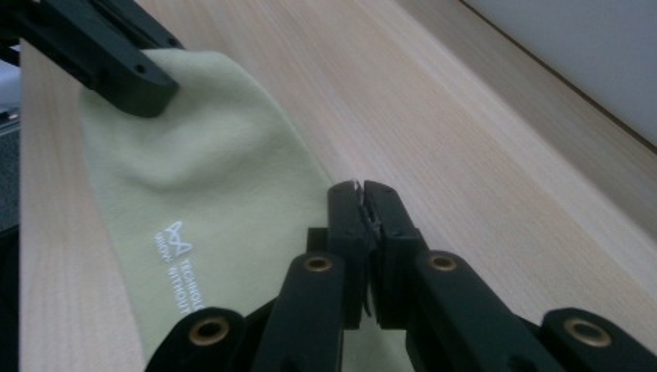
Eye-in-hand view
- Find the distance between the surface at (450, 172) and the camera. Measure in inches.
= 5.4
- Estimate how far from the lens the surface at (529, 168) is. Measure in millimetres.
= 137
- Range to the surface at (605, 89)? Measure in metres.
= 0.141
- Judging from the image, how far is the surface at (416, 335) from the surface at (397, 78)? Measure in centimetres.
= 13.0
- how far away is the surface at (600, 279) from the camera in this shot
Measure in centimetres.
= 11.3
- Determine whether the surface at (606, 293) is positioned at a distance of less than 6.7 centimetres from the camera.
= No.
